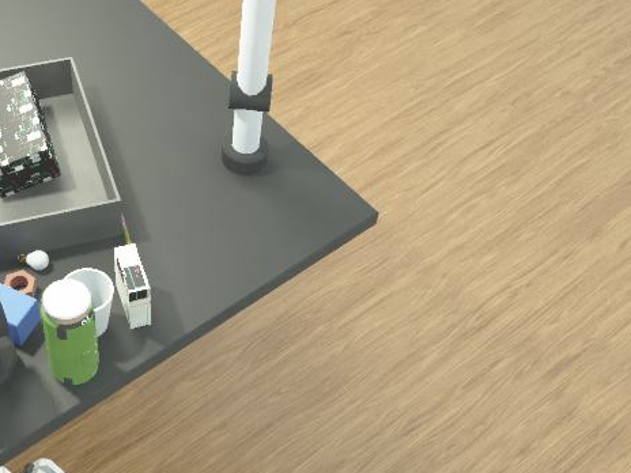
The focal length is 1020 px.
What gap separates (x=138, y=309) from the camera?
130.2 cm

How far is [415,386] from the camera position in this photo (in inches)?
82.95

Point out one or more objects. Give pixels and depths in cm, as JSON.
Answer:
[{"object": "jar", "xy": [70, 330], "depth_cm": 117.0}, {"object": "box", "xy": [12, 135], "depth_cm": 141.8}]

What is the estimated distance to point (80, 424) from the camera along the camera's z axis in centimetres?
195.7

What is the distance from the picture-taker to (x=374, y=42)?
2.761 metres

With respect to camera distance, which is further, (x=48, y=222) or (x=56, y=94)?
(x=56, y=94)

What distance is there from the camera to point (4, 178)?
1410 millimetres

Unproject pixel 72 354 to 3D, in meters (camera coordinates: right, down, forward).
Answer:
(-0.292, 0.142, 1.209)

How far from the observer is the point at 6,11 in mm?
1695

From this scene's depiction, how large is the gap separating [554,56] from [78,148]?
5.470 feet

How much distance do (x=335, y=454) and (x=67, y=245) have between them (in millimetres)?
812

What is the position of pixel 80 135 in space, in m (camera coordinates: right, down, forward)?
(-0.358, -0.155, 1.534)

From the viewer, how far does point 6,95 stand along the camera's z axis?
1463 millimetres

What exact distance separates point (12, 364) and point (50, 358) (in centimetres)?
5.1

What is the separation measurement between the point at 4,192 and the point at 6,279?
0.159 metres

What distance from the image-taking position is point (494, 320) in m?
2.236
